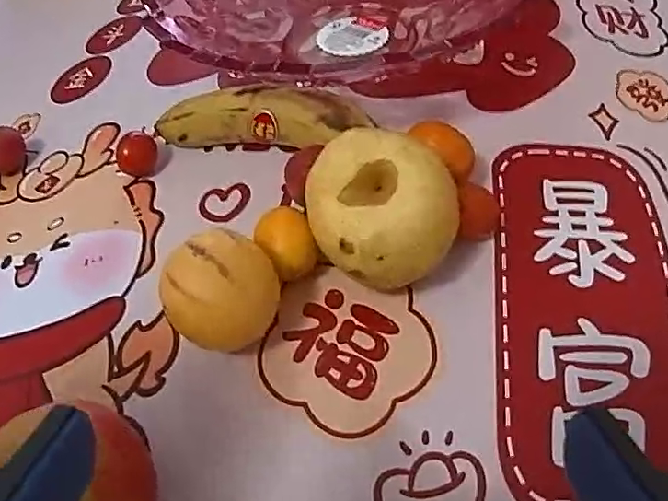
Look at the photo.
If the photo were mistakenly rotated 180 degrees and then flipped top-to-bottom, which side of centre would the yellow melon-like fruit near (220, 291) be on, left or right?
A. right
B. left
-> A
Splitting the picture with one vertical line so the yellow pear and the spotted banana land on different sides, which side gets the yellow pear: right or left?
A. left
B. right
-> B
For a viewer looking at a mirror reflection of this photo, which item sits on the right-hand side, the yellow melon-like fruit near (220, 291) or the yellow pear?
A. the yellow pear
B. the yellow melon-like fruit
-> B
